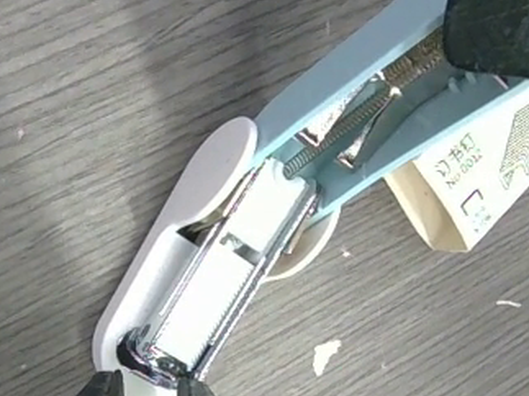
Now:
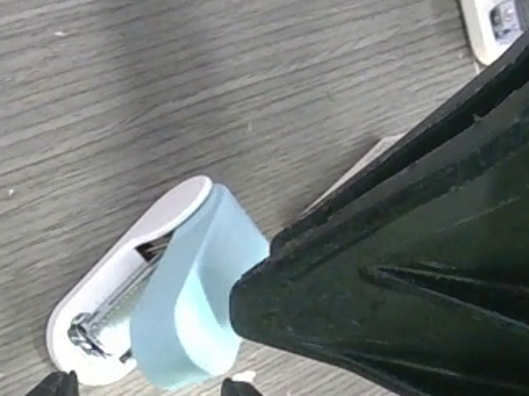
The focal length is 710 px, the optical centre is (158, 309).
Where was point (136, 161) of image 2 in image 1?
[182, 82]
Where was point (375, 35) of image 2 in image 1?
out of view
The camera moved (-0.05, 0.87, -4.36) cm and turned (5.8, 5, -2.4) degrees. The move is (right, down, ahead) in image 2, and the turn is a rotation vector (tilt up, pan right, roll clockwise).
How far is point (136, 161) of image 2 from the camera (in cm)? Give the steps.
In image 1: (182, 82)
Lens distortion: small
Corrected for the turn = (182, 82) rotated by (-5.8, -5, 2.4) degrees = (128, 159)
Parallax in x = 128 - 136 = -8 px, too small to triangulate
Depth by eye ≈ 20.7 cm
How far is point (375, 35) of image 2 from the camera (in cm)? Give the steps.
In image 1: out of view, so can't triangulate
Depth by eye ≈ 24.3 cm
